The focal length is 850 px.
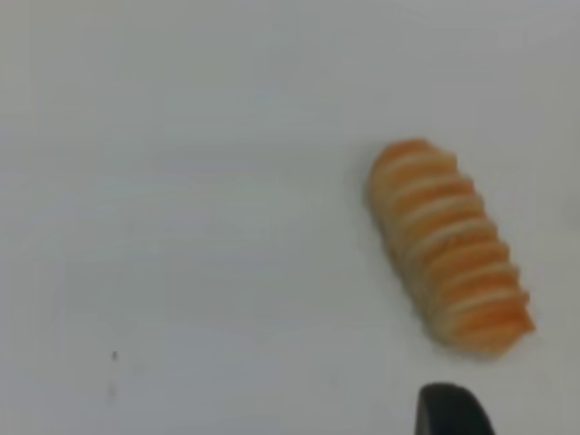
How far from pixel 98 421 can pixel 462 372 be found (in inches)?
8.41

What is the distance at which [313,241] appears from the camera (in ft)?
1.790

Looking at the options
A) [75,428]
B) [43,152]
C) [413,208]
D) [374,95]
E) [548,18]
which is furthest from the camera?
[548,18]

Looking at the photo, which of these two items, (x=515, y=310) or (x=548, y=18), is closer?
(x=515, y=310)

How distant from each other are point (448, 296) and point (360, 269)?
6.4 centimetres

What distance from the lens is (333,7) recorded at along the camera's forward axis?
0.646 meters

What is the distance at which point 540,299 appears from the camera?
534 millimetres

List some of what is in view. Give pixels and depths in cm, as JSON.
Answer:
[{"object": "bread", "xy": [449, 244], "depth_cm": 50.8}]

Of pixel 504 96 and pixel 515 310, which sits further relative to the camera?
pixel 504 96

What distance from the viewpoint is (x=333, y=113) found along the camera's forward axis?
598 millimetres

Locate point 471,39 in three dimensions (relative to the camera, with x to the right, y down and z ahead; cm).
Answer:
(13.3, -13.0, 63.7)

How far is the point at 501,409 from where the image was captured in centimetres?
49.7

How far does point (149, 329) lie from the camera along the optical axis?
1.669 ft

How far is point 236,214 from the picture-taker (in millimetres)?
552

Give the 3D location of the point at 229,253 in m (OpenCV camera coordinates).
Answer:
(-0.038, 0.023, 0.538)

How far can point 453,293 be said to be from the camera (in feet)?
1.623

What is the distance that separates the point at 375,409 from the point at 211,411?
95 mm

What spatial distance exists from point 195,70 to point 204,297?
7.01 inches
